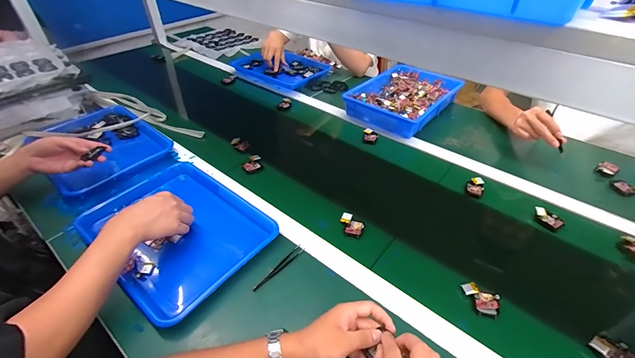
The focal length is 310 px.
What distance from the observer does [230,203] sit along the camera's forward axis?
2.099 ft

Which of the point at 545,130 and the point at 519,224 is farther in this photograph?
the point at 519,224

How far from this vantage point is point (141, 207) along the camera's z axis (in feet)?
1.668

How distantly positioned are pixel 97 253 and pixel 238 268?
0.654 ft

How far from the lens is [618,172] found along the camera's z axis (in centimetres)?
71.6

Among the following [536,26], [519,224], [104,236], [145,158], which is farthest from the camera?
[519,224]

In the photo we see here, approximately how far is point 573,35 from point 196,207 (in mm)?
619

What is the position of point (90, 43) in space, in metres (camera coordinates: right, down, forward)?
(-1.207, -0.716, 1.644)

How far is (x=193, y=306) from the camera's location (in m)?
0.467

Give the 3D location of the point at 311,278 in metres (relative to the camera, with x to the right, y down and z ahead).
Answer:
(-0.011, 0.171, 0.532)

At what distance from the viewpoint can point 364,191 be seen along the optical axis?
125.4 centimetres

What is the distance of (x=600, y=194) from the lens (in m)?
0.712

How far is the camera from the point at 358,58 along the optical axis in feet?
3.543

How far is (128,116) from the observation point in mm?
839

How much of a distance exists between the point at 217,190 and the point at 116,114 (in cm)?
44.8

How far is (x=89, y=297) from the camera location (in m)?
0.417

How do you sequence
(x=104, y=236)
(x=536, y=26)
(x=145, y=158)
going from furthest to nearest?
(x=145, y=158) → (x=104, y=236) → (x=536, y=26)

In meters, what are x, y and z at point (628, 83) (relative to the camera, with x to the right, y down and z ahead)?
(0.216, -0.066, 0.215)

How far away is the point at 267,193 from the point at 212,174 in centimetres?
13.9

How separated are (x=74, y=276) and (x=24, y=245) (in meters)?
0.373

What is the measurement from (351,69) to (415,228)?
2.194 ft

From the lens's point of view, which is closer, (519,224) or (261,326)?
(261,326)
